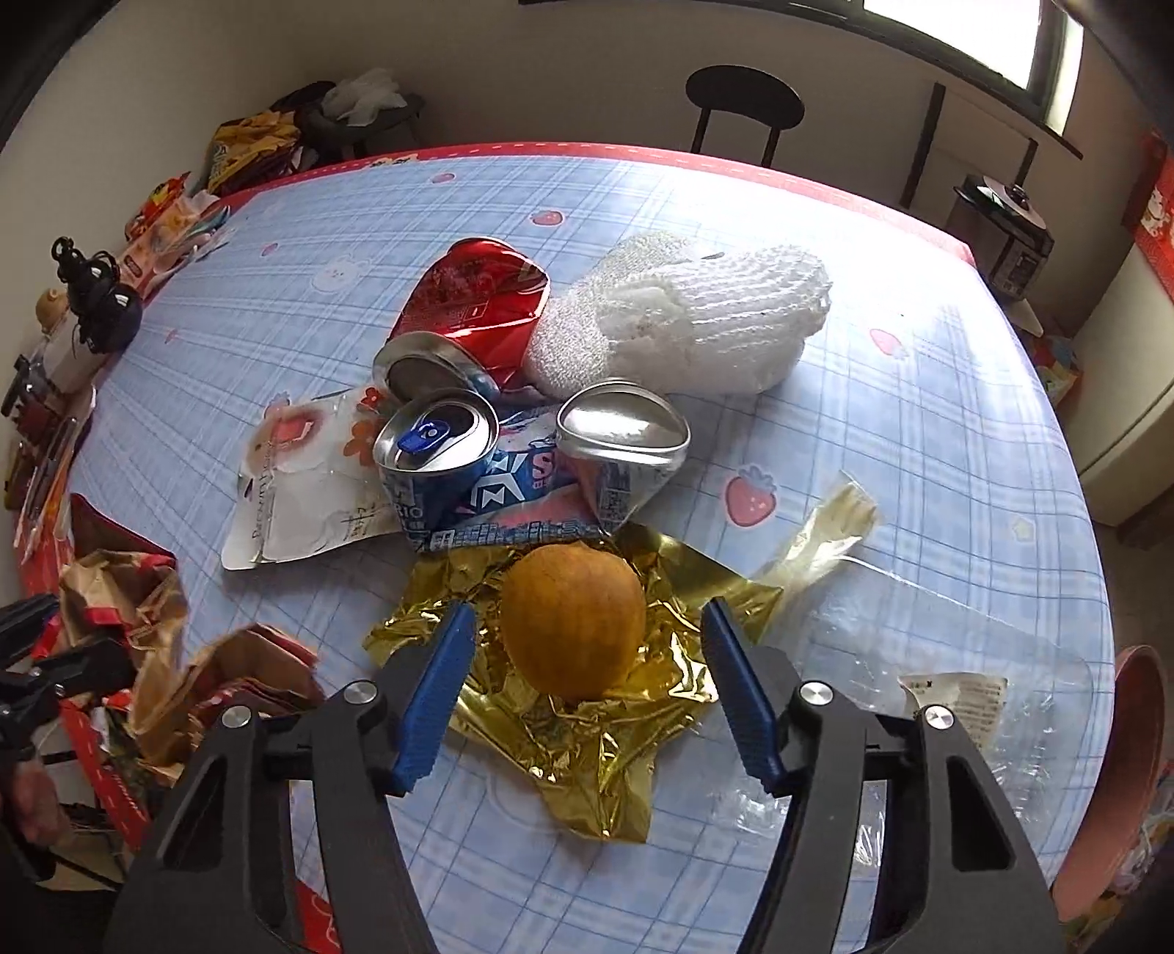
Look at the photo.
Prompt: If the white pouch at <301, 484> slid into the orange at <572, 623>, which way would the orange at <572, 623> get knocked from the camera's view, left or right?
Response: Right

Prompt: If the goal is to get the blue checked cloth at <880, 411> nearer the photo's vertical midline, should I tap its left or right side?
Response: Right

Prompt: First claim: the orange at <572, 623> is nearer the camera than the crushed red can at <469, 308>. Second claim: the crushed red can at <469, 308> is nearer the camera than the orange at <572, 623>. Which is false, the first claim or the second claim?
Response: The second claim

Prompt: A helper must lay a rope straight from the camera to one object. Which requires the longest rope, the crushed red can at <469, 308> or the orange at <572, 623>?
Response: The crushed red can

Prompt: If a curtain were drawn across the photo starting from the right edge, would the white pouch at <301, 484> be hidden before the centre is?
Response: No

